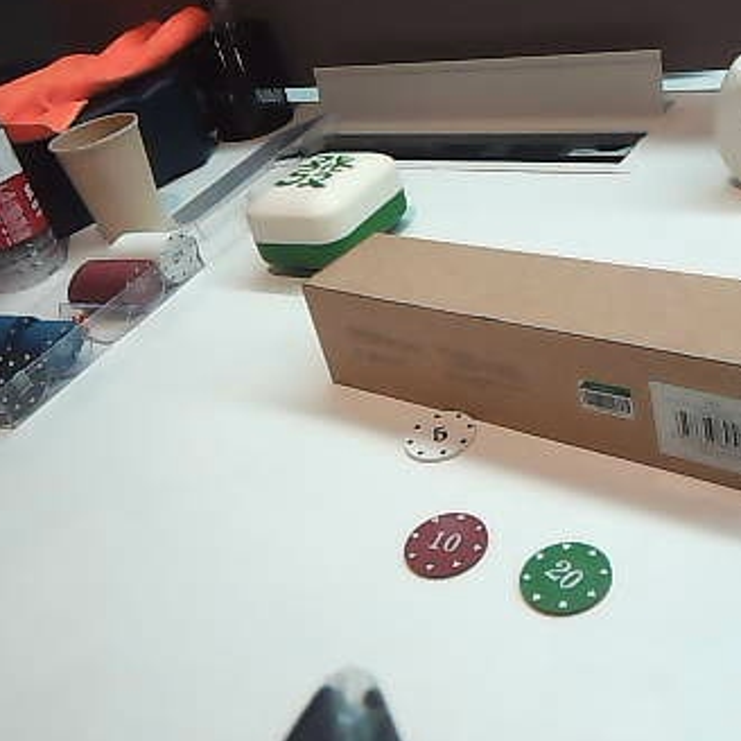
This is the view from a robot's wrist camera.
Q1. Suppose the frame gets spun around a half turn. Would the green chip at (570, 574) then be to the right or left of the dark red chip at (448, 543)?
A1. left

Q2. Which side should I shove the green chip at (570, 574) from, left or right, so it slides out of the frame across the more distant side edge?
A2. right

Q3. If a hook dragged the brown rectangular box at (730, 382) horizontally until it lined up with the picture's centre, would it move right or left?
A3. left

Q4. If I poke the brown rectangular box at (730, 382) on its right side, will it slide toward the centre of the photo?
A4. yes

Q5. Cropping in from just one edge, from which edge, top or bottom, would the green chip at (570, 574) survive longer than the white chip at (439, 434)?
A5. top

